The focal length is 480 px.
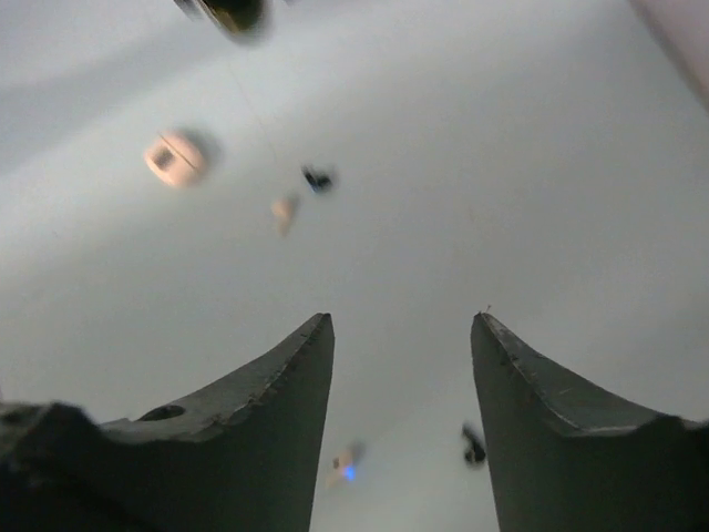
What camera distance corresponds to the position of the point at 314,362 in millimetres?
116

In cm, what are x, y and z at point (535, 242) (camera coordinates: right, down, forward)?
(16.2, -2.1, 41.0)

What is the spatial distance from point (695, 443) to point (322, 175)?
436 millimetres

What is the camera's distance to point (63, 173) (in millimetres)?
508

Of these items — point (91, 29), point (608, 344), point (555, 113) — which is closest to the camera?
point (608, 344)

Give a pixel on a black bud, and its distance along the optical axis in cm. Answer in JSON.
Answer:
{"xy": [471, 444], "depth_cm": 37.6}

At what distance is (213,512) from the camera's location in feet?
0.21

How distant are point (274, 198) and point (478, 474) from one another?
0.30 m

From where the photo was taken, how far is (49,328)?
0.47m

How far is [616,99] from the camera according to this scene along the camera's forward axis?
16.99 inches

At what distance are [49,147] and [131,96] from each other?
97mm

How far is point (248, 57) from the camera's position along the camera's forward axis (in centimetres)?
50.9

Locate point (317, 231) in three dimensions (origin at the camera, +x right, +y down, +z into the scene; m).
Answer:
(-0.033, -0.032, 0.447)

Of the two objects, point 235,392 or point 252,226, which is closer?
point 235,392

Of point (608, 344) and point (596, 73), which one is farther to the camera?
point (596, 73)

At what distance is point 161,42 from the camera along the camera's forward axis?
53.2 cm

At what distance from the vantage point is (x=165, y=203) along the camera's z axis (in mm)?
481

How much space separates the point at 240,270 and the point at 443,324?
191 mm

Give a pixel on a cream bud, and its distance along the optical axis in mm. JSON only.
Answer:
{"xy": [349, 467], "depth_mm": 388}
